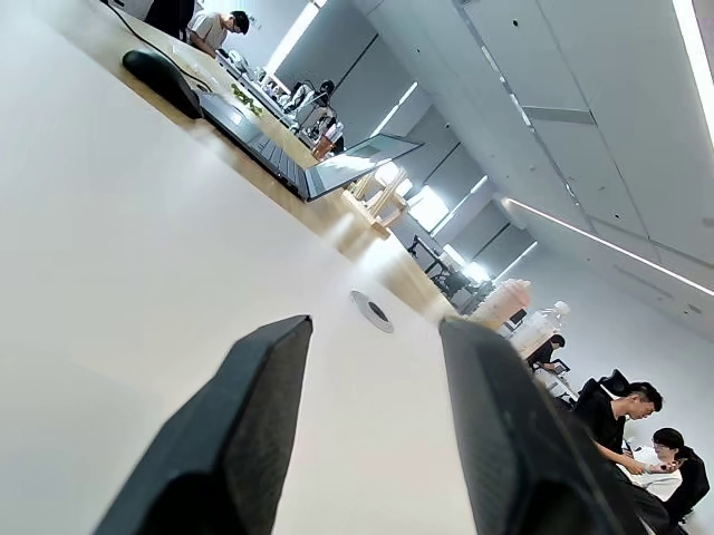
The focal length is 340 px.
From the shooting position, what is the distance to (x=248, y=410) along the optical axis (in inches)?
2.24

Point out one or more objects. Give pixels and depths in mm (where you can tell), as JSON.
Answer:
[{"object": "mouse", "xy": [161, 78], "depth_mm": 408}, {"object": "laptop", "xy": [324, 167]}]

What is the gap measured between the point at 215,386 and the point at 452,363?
0.06 meters

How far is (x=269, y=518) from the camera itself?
0.07m

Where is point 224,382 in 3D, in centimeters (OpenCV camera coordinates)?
(-2.6, 1.7, 6.2)

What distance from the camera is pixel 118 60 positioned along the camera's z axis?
1.289ft

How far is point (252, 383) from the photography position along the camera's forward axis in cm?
6.1

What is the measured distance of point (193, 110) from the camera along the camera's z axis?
1.433 ft

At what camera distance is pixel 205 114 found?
473 millimetres

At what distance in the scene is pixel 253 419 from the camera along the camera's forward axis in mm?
59

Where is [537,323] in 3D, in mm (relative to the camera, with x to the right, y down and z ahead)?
(353, 66, 698)

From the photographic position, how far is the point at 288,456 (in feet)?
0.25
